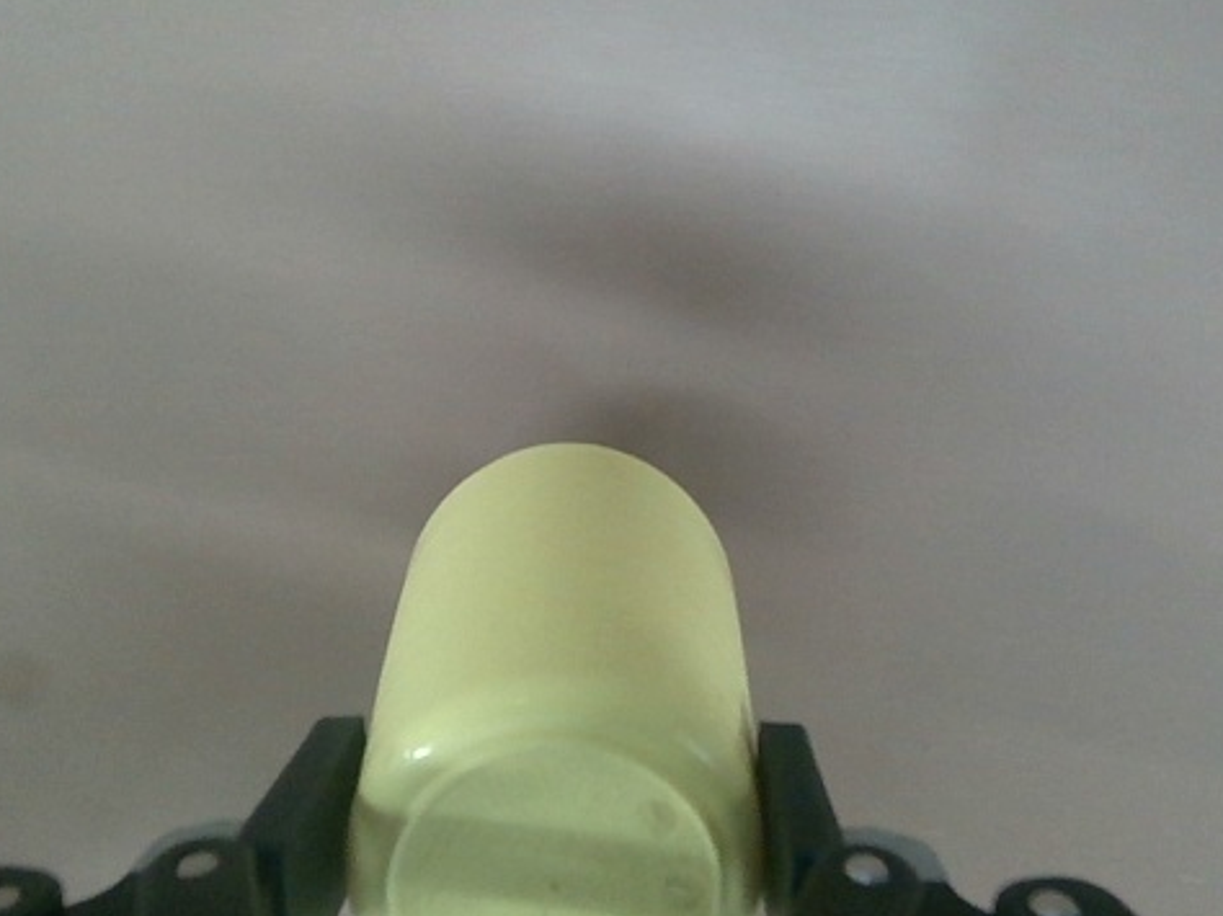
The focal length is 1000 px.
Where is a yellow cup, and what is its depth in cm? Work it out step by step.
Position in the image: (556, 814)
Endpoints: (370, 732), (752, 732)
Span in pixels = 752 - 370 = 382 px
True span ≈ 5.5 cm
Depth = focal length * true span / span in pixels = 1000 * 5.5 / 382 = 14.4 cm
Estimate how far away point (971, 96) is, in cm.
29.6
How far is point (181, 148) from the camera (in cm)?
31.5
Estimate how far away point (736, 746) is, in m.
0.142
